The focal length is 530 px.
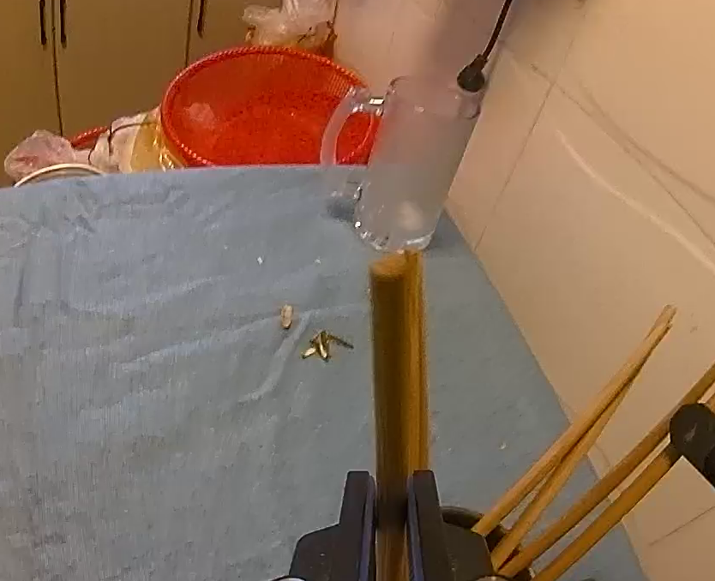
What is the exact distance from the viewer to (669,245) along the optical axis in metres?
0.415

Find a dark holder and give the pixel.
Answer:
(473, 524)

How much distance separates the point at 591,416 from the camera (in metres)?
0.195

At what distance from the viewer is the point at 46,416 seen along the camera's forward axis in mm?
304

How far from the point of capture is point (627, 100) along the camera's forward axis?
17.37 inches

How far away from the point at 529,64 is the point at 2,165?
143.9cm

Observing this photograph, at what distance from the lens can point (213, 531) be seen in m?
0.280

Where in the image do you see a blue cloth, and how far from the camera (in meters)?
[53,380], 0.324 meters

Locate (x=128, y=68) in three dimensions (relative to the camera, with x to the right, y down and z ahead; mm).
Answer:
(-614, -608, 1234)

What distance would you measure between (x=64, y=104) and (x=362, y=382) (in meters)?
1.317

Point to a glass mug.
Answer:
[409, 166]

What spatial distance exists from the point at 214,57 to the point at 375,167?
514mm

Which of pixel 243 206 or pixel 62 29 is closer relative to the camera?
pixel 243 206

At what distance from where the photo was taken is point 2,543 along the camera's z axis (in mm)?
237

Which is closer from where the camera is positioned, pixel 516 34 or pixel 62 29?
pixel 516 34

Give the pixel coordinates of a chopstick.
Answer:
(398,380)

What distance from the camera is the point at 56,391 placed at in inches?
12.57

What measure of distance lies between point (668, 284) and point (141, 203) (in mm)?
494

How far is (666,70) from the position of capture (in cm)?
39.0

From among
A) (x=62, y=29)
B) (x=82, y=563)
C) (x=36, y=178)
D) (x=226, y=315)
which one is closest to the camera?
(x=82, y=563)

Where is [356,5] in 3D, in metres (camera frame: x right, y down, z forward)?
(-0.011, -0.630, 1.043)
